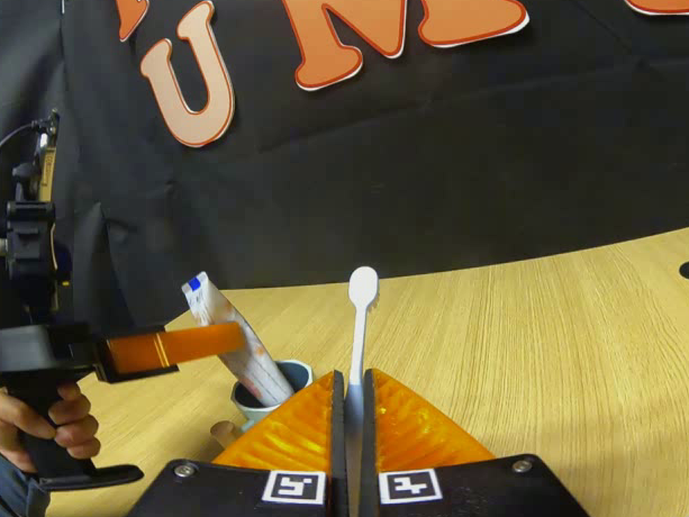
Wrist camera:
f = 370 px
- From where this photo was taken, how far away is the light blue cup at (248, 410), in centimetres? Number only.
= 26.2
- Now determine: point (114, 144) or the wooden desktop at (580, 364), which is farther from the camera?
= point (114, 144)
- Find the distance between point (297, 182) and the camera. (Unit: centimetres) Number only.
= 62.7
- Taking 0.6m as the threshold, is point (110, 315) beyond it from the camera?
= yep
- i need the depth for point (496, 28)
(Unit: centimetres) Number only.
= 33.6
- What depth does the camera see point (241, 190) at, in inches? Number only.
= 27.5
